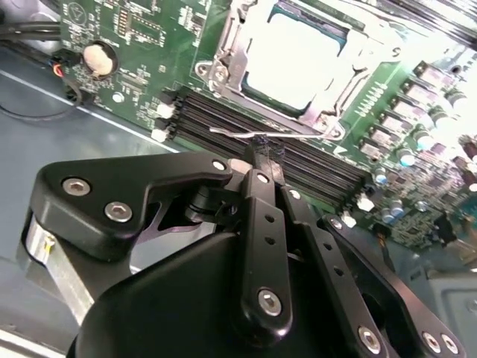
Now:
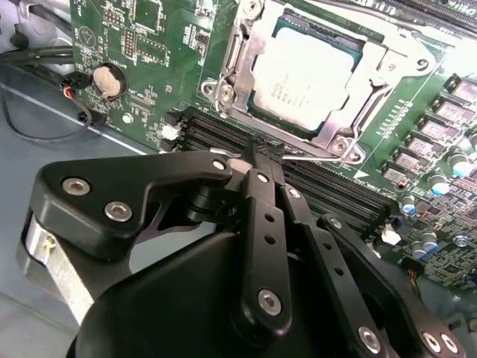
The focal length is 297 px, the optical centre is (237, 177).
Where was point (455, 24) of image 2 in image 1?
[424, 17]
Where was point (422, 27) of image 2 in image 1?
[398, 18]
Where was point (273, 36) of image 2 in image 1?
[268, 22]
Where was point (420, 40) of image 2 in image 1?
[395, 30]
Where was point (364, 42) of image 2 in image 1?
[348, 29]
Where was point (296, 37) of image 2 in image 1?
[288, 23]
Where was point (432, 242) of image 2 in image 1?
[399, 208]
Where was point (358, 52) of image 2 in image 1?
[343, 39]
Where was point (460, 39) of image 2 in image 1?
[428, 30]
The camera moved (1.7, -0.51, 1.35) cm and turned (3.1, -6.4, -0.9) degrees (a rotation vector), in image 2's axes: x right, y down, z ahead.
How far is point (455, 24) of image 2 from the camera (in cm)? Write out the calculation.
In image 1: (424, 17)
Lens distortion: small
Corrected for the turn = (424, 17) rotated by (-3.1, 6.4, 0.9) degrees = (470, 29)
Shift in x = 470 - 455 = 15 px
Pixels from centre = 470 - 237 = 233 px
Depth = (focal length · move right - pixels from centre · move ahead) / shift = (297 · 1.7 - 233 · 1.35) / 15 = (504.9 - 314.55) / 15 = 190.35 / 15 = 12.7 cm
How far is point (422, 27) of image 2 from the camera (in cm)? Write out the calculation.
In image 1: (398, 18)
Lens distortion: small
Corrected for the turn = (398, 18) rotated by (-3.1, 6.4, 0.9) degrees = (441, 31)
Shift in x = 441 - 422 = 19 px
Pixels from centre = 441 - 237 = 204 px
Depth = (focal length · move right - pixels from centre · move ahead) / shift = (297 · 1.7 - 204 · 1.35) / 19 = (504.9 - 275.4) / 19 = 229.5 / 19 = 12.1 cm
